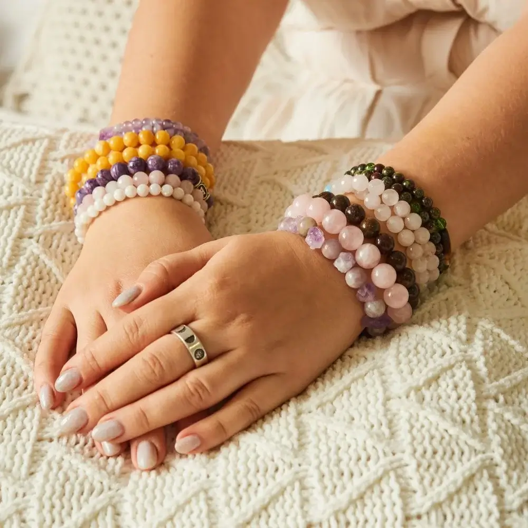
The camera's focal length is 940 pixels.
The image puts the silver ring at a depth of 0.387 metres.
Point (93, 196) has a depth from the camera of 0.452 metres.
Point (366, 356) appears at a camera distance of 0.406 metres.
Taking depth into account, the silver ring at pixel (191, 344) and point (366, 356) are 0.077 metres apart.
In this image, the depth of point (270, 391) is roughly 0.392 metres.
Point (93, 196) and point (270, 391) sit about 0.135 metres from each other.
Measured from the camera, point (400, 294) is 0.406 metres away.
